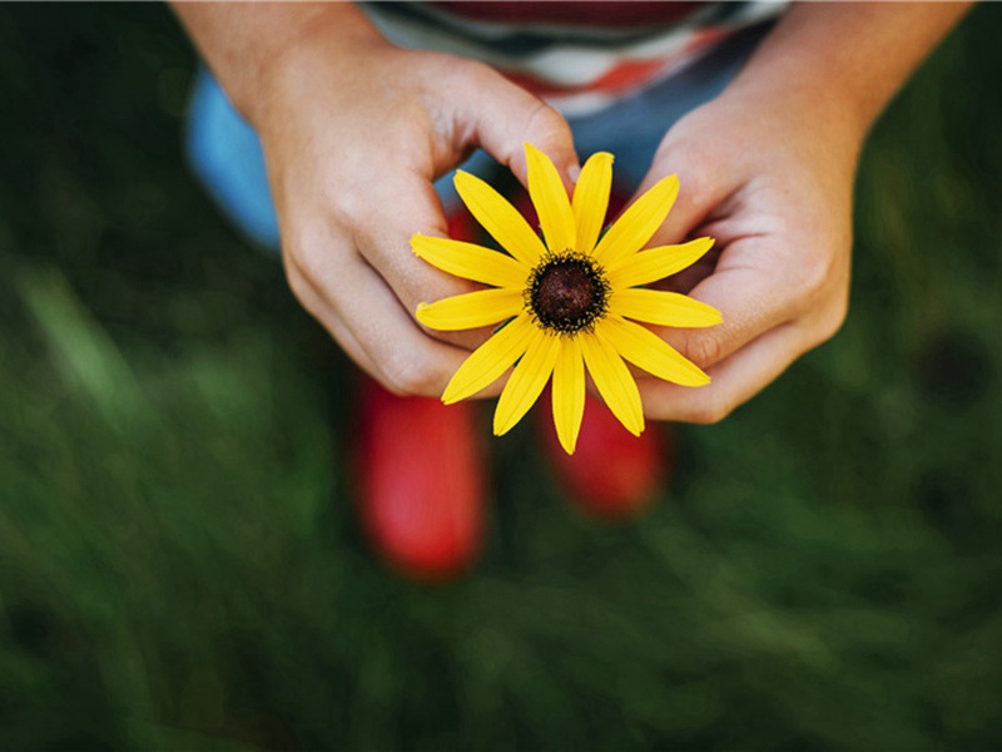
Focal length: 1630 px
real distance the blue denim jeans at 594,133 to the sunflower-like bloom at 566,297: 21.0 centimetres
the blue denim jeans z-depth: 65.9 centimetres
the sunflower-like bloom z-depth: 46.3 centimetres
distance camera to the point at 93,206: 86.7 centimetres
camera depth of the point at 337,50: 50.0 centimetres
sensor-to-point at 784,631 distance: 73.8 centimetres
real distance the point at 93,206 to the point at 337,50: 40.4 centimetres
